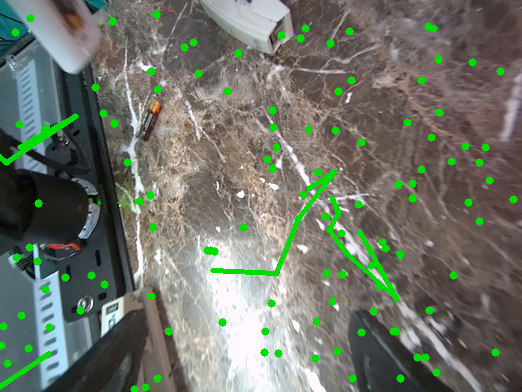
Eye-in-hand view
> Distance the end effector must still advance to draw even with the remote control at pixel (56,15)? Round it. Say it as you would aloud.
Fifteen centimetres.
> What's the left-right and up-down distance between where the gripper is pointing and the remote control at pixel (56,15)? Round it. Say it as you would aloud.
Left fourteen centimetres, up eleven centimetres.
